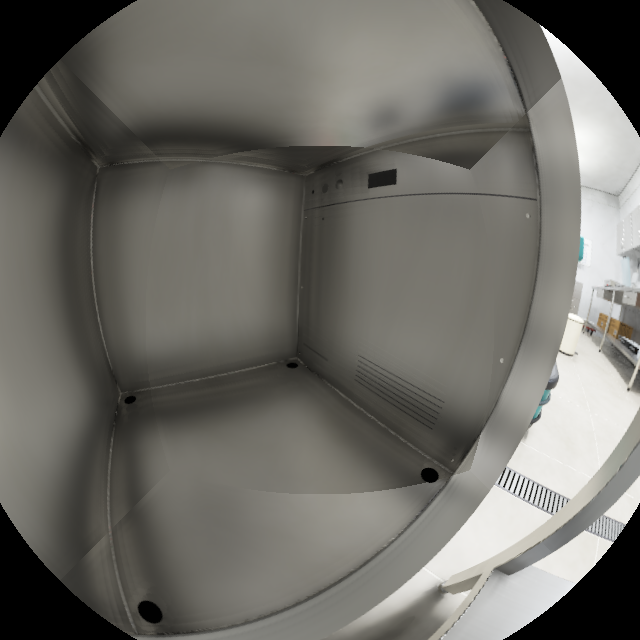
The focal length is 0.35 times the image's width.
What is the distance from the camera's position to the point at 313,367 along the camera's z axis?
0.706m

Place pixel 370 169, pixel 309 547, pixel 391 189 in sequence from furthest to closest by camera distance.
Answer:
pixel 370 169 > pixel 391 189 > pixel 309 547

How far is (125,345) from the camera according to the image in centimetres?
43.5

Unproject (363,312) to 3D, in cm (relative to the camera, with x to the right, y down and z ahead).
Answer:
(9.9, -1.7, 49.7)

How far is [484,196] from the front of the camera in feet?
0.779

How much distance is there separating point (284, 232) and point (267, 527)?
70.7cm

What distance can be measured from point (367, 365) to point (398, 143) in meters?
0.498

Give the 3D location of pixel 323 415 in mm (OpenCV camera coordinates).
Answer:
(9, 235, 513)

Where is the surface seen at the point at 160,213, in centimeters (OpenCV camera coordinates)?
(-39.6, -26.5, 40.8)

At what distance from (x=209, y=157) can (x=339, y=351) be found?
2.052ft

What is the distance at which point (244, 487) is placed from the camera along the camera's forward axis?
0.298 meters

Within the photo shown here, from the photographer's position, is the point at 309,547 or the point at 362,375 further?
the point at 362,375

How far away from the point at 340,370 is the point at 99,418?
62.1 cm

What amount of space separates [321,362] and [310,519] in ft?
1.486

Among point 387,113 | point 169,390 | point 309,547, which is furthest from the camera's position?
point 169,390

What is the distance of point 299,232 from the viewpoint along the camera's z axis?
0.656 metres

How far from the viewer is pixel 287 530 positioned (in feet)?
0.752

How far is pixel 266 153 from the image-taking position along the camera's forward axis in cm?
43.0

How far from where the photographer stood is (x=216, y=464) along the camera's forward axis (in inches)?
13.12

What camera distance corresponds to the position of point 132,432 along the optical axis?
33.8cm

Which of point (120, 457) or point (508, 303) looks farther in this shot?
point (120, 457)

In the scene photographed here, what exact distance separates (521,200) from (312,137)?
401 millimetres

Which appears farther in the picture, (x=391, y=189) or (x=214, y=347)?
(x=214, y=347)
